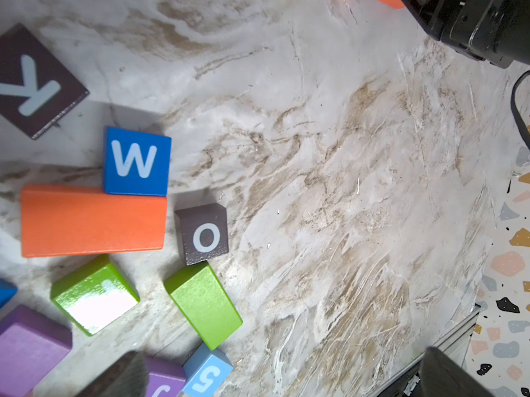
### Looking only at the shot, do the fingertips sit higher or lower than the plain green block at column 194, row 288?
lower

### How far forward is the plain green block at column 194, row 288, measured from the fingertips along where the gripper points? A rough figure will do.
3 inches

